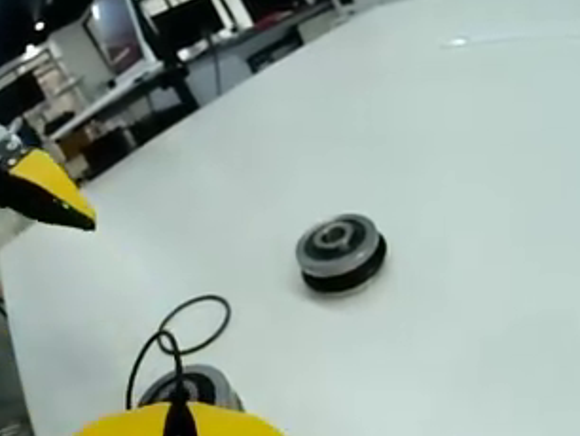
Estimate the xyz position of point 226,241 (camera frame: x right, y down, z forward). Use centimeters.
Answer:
(-4.3, 1.6, 26.9)

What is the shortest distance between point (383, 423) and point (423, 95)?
30.8cm

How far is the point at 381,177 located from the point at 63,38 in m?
5.03

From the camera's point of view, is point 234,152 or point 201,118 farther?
point 201,118

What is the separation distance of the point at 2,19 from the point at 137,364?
4.60m

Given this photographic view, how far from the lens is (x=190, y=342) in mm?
194

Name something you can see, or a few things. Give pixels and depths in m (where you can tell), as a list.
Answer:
- wheel (190, 387): 0.137 m
- ring (182, 325)

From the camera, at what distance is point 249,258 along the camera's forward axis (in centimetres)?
24.2

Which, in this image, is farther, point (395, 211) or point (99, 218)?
point (99, 218)

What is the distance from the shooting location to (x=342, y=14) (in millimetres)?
2256

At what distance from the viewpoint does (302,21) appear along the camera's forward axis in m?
2.17

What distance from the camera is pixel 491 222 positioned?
18.5cm

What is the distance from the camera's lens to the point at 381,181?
259 mm

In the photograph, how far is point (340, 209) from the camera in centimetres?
25.0

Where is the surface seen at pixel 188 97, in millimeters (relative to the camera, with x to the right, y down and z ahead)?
(-231, -285, 894)

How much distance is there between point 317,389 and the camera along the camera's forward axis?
0.478 feet

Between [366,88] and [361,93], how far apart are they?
0.048 feet

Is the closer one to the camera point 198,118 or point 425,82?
point 425,82
